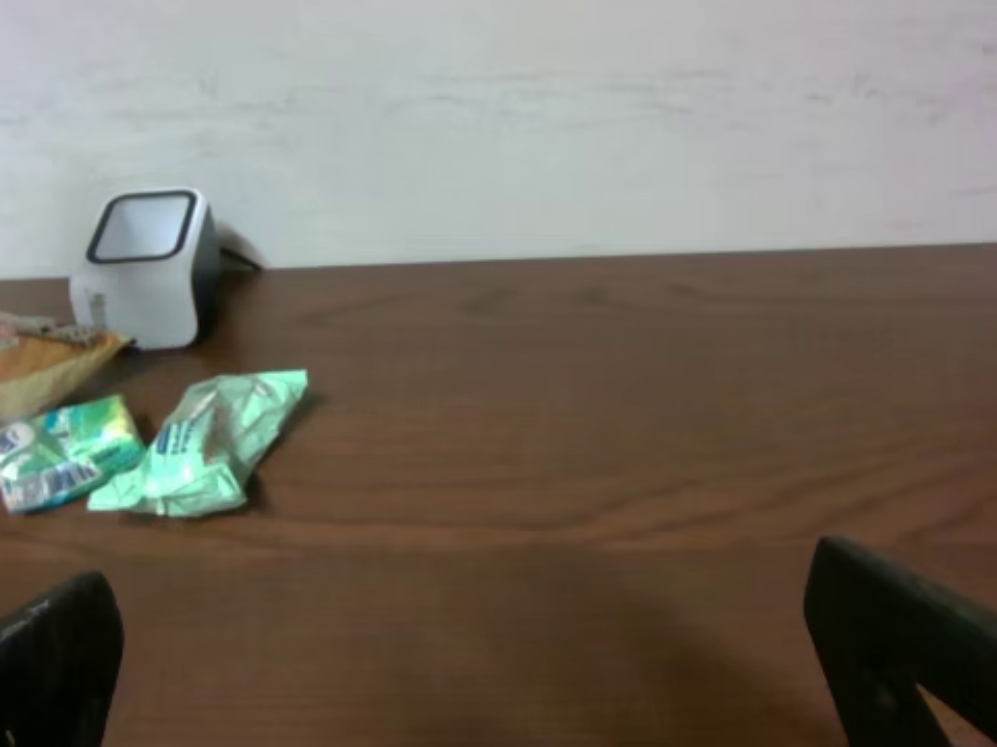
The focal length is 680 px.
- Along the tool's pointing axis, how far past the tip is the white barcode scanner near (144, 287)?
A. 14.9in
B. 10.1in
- A
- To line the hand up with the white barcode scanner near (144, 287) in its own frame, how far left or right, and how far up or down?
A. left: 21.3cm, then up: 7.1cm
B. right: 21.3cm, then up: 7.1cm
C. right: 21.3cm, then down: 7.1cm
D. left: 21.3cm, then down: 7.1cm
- D
